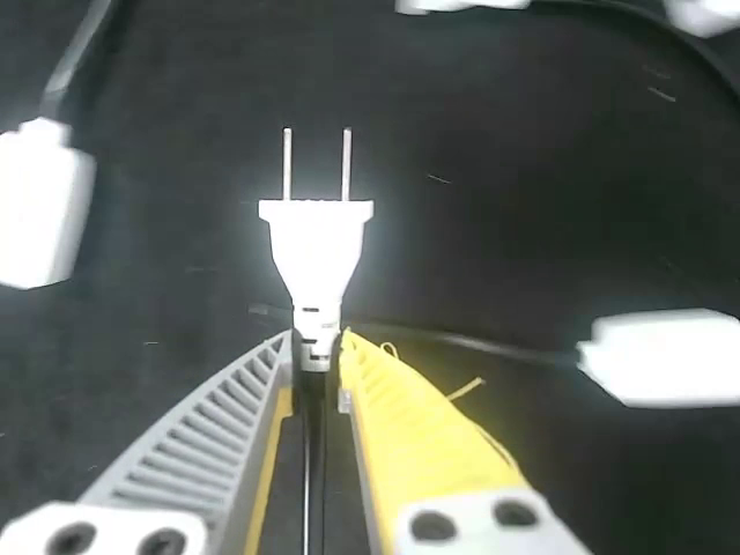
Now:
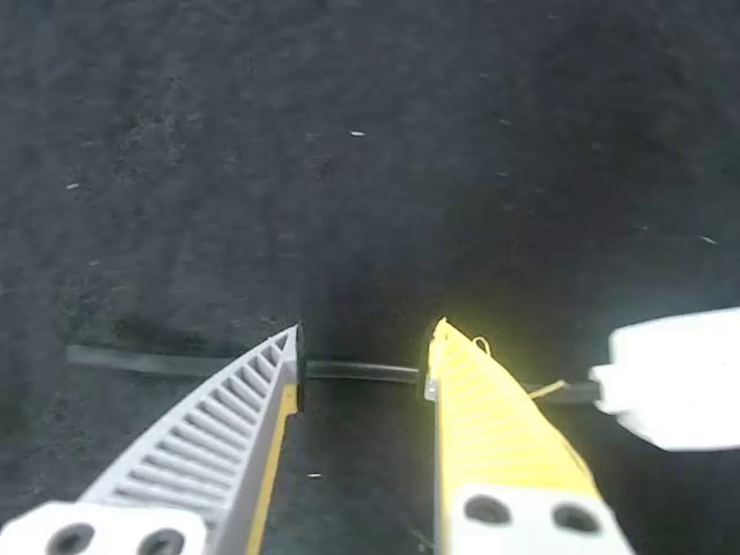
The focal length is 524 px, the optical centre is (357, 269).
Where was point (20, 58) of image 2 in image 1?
[204, 119]
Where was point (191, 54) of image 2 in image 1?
[318, 118]
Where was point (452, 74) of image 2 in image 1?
[496, 132]
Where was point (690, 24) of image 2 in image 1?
[671, 95]
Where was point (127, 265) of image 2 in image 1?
hidden
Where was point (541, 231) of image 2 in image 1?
[552, 242]
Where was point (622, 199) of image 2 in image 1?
[611, 221]
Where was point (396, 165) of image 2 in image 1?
[453, 195]
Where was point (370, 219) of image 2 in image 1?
[435, 231]
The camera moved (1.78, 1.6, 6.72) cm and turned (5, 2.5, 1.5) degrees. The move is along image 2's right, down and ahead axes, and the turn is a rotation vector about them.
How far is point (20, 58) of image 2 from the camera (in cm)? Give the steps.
Same point in image 1: (204, 119)
Lens distortion: small
With the camera's turn undone = (204, 119) rotated by (-5, -2.5, -1.5) degrees = (179, 170)
Disparity in x = 179 - 20 = 159 px
Pixels from centre = 179 - 357 = -178 px
Depth = (focal length * move right - pixels from centre * move ahead) / disparity = (524 * 1.78 - (-178) * 6.72) / 159 = (932.72 - (-1196.16)) / 159 = 2128.88 / 159 = 13.4 cm
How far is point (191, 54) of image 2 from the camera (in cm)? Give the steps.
Same point in image 1: (318, 118)
Lens distortion: small
With the camera's turn undone = (318, 118) rotated by (-5, -2.5, -1.5) degrees = (293, 167)
Disparity in y = 167 - 54 = 113 px
Pixels from centre = 167 - 269 = -102 px
Depth = (focal length * move down - pixels from centre * move ahead) / disparity = (524 * 1.6 - (-102) * 6.72) / 113 = (838.4 - (-685.44)) / 113 = 1523.84 / 113 = 13.5 cm
